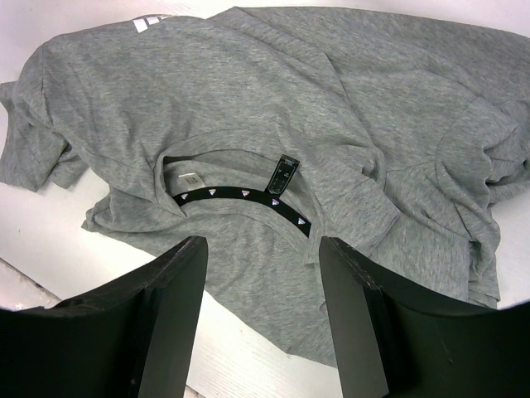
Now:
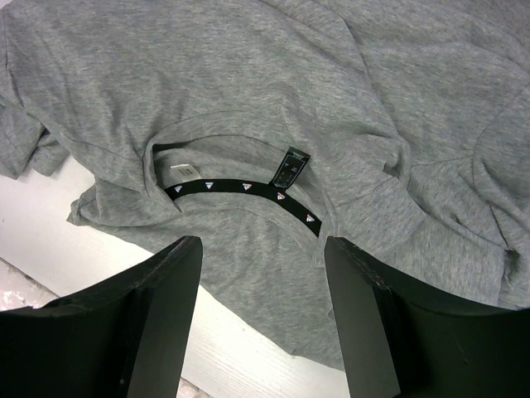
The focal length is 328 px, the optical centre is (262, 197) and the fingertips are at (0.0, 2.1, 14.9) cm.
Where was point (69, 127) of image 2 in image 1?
[91, 142]
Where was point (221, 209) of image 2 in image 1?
[222, 214]
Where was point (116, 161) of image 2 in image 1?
[129, 172]
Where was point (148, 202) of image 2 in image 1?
[156, 210]
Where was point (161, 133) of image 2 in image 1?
[171, 148]
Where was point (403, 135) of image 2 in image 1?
[378, 146]
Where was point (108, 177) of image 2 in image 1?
[121, 186]
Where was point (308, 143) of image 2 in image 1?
[298, 151]
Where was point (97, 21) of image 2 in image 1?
[121, 55]
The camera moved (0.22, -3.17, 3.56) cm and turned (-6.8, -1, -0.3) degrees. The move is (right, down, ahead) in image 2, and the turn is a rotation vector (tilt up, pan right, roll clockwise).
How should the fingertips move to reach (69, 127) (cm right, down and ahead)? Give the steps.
Same point in image 1: (91, 142)
Lens distortion: small
With the camera's turn undone = (91, 142) rotated by (6.8, 1, 0.3) degrees = (94, 101)
Disparity in y = 101 - 127 = -26 px
Pixels from centre = 101 - 197 = -96 px
Depth = (focal length * move down - pixels from centre * move ahead) / disparity = (328 * (-3.17) - (-96) * 3.56) / (-26) = (-1039.76 - (-341.76)) / (-26) = -698 / (-26) = 26.8 cm
Right of the camera ~ -15.9 cm
Down from the camera ~ -5.8 cm
Offset = (right, down, depth) - fingertips = (-15.9, -5.8, 26.8) - (0.0, 2.1, 14.9) = (-15.9, -7.9, 11.9) cm
Would closing now pinch that exact spot? no
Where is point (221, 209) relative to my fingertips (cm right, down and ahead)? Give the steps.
Same point in image 1: (222, 214)
Lens distortion: small
With the camera's turn undone = (222, 214) rotated by (6.8, 1, 0.3) degrees = (228, 175)
Disparity in y = 175 - 209 = -34 px
Pixels from centre = 175 - 197 = -22 px
Depth = (focal length * move down - pixels from centre * move ahead) / disparity = (328 * (-3.17) - (-22) * 3.56) / (-34) = (-1039.76 - (-78.32)) / (-34) = -961.44 / (-34) = 28.3 cm
Right of the camera = (x - centre x) * depth / focal length = (221 - 262) * 28.3 / 328 = -3.5 cm
Down from the camera = (y - centre y) * depth / focal length = (209 - 197) * 28.3 / 328 = 1.0 cm
Offset = (right, down, depth) - fingertips = (-3.5, 1.0, 28.3) - (0.0, 2.1, 14.9) = (-3.5, -1.1, 13.4) cm
Would closing now pinch that exact spot? no
